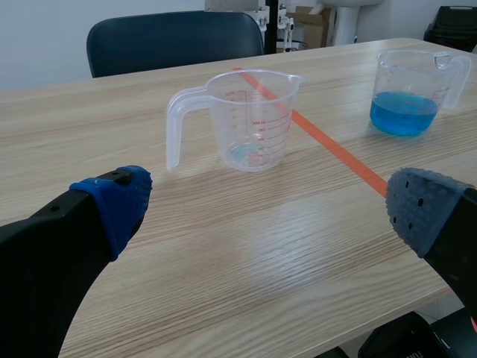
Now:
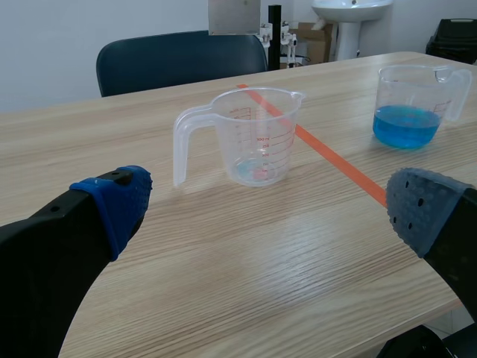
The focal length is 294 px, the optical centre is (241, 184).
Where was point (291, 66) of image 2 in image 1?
[287, 50]
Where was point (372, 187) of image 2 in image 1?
[368, 174]
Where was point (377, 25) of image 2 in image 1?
[376, 11]
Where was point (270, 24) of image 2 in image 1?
[267, 7]
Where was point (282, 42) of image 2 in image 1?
[279, 26]
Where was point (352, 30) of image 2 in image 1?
[351, 16]
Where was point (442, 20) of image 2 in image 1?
[441, 7]
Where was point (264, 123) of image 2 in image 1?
[260, 106]
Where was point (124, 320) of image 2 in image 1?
[116, 305]
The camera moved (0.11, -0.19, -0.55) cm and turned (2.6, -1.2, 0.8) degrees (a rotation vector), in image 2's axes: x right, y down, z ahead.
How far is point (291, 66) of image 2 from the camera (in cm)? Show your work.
In image 1: (287, 50)
Lens distortion: small
Without the rotation = (287, 50) rotated by (-2.6, 1.2, -0.8) degrees = (291, 65)
Parallax in y = 65 - 66 = -1 px, too small to triangulate
Depth ≈ 216.4 cm
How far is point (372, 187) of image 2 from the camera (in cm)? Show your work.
In image 1: (368, 174)
Lens distortion: small
Without the rotation = (368, 174) rotated by (-2.6, 1.2, -0.8) degrees = (375, 185)
Parallax in x = 375 - 372 = 3 px, too small to triangulate
Depth ≈ 32.1 cm
